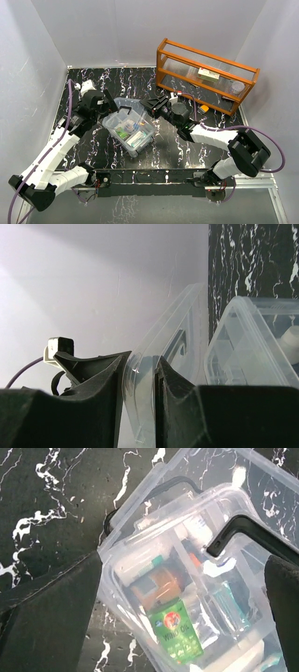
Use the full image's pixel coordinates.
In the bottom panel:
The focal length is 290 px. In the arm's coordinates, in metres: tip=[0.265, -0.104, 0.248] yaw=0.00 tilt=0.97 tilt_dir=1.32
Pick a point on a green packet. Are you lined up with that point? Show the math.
Green packet: pixel (175, 631)
Where the gripper would land, going straight down: (141, 551)
Gap right in the image ≈ 0.032 m
Gap up in the image ≈ -0.073 m
Image right, in the arm's axes = (cos(yaw), sin(yaw)) = (cos(0.00), sin(0.00)) = (1.000, 0.000)
Image up, in the arm's axes = (-sin(yaw), cos(yaw)) = (0.000, 1.000)
Move = gap right × image right + gap up × image up = 0.032 × (1.000, 0.000) + (-0.073) × (0.000, 1.000) = (0.032, -0.073) m
Target = tip + move = (0.265, -0.104) + (0.032, -0.073) = (0.297, -0.177) m
Distance to move = √(0.032² + (-0.073)²) = 0.080 m
Lined up (within 0.02 m)? 0.080 ≥ 0.02, so no
